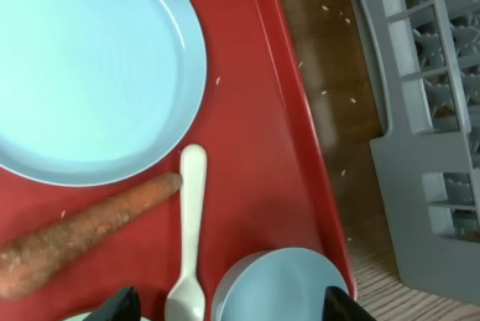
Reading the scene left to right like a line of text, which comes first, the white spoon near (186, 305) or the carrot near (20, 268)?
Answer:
The carrot
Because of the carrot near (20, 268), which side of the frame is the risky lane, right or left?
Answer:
Left
